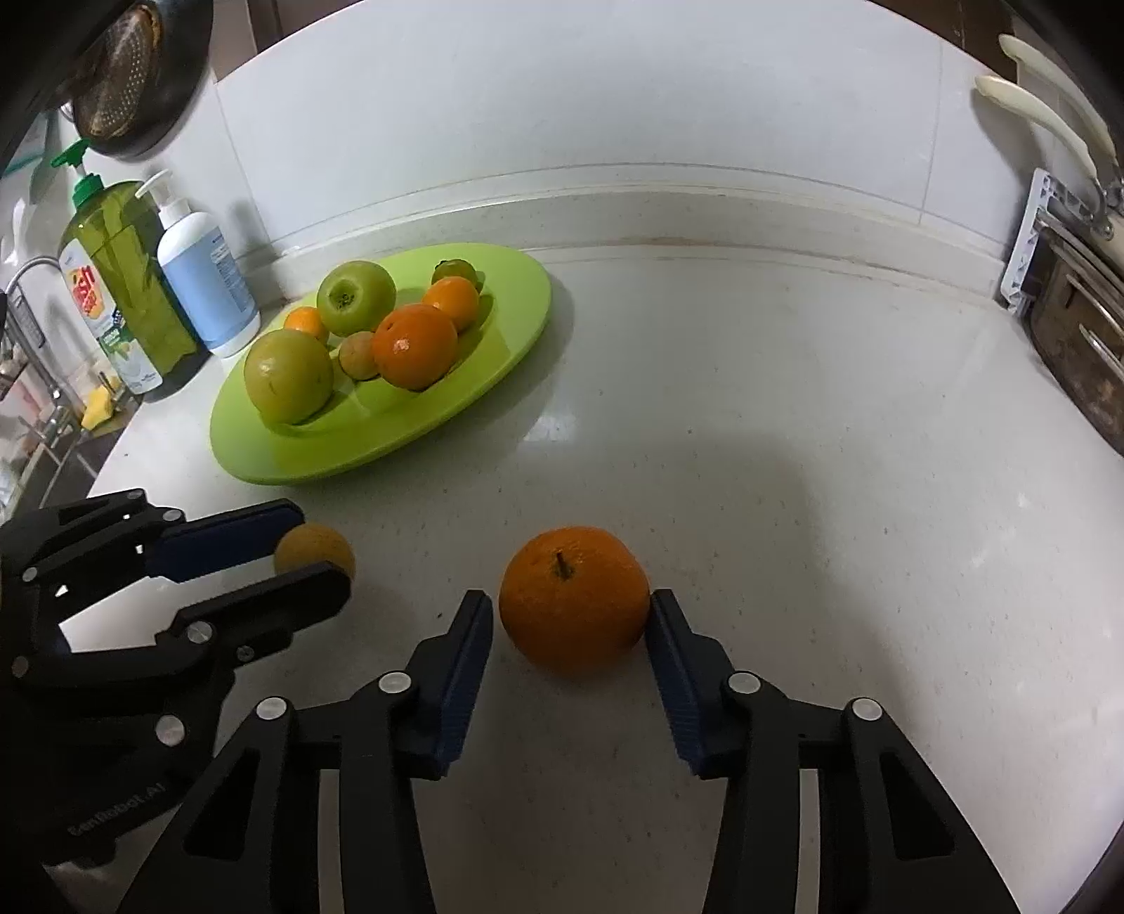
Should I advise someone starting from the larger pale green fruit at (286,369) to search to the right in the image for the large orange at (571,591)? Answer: Yes
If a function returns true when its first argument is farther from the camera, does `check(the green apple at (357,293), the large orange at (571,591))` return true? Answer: Yes
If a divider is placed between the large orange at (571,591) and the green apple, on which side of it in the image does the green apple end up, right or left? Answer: Left
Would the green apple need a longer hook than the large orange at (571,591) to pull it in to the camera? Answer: Yes
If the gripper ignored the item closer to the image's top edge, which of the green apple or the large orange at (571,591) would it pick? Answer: The large orange
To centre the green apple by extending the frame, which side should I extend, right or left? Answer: Left
